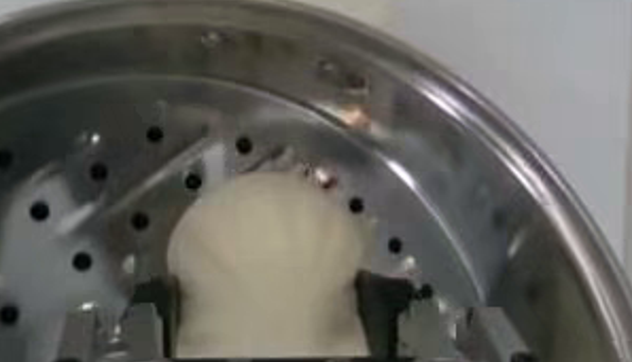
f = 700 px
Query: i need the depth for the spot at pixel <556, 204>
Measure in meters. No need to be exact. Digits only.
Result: 0.24
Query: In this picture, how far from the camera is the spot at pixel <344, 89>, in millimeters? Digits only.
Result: 242
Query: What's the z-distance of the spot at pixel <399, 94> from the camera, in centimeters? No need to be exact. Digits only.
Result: 23
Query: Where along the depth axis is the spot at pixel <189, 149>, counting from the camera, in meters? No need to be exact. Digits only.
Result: 0.26
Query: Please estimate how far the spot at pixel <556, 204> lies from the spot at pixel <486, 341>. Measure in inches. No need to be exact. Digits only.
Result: 3
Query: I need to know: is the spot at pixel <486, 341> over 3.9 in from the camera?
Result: Yep
